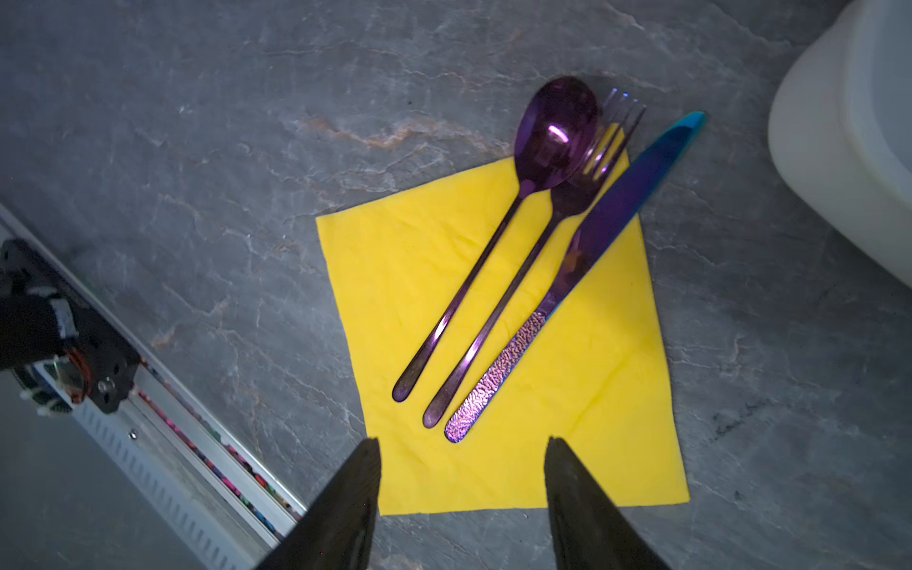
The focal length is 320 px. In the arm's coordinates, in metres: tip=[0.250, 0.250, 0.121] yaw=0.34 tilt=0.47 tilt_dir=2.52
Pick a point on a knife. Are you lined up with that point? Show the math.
Knife: at (609, 216)
Where the gripper would land: (505, 346)
Gap right in the picture ≈ 0.056 m
Gap up in the picture ≈ 0.074 m
Picture right, in the arm's axes = (cos(yaw), sin(yaw)) = (cos(0.34), sin(0.34)) = (0.943, 0.333)
Picture up, in the arm's axes = (-sin(yaw), cos(yaw)) = (-0.333, 0.943)
Move = gap right × picture right + gap up × picture up = 0.056 × (0.943, 0.333) + 0.074 × (-0.333, 0.943) = (0.028, 0.088) m
Goal = tip + move = (0.250, 0.250) + (0.028, 0.088) = (0.278, 0.338) m
Distance to move = √(0.028² + 0.088²) = 0.092 m
Lined up (within 0.02 m)? 0.092 ≥ 0.02, so no
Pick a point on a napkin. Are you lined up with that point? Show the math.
Napkin: at (587, 390)
Where the gripper would land: (505, 346)
Gap right in the picture ≈ 0.048 m
Gap up in the picture ≈ -0.021 m
Picture right, in the arm's axes = (cos(yaw), sin(yaw)) = (cos(0.34), sin(0.34)) = (0.943, 0.333)
Picture up, in the arm's axes = (-sin(yaw), cos(yaw)) = (-0.333, 0.943)
Move = gap right × picture right + gap up × picture up = 0.048 × (0.943, 0.333) + (-0.021) × (-0.333, 0.943) = (0.052, -0.004) m
Goal = tip + move = (0.250, 0.250) + (0.052, -0.004) = (0.302, 0.246) m
Distance to move = √(0.052² + (-0.004)²) = 0.052 m
Lined up (within 0.02 m)? 0.052 ≥ 0.02, so no
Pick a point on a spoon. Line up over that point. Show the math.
Spoon: at (558, 123)
Where the gripper would land: (505, 346)
Gap right in the picture ≈ 0.028 m
Gap up in the picture ≈ 0.115 m
Picture right, in the arm's axes = (cos(yaw), sin(yaw)) = (cos(0.34), sin(0.34)) = (0.943, 0.333)
Picture up, in the arm's axes = (-sin(yaw), cos(yaw)) = (-0.333, 0.943)
Move = gap right × picture right + gap up × picture up = 0.028 × (0.943, 0.333) + 0.115 × (-0.333, 0.943) = (-0.012, 0.118) m
Goal = tip + move = (0.250, 0.250) + (-0.012, 0.118) = (0.238, 0.368) m
Distance to move = √((-0.012)² + 0.118²) = 0.119 m
Lined up before the move (within 0.02 m)? 0.119 ≥ 0.02, so no
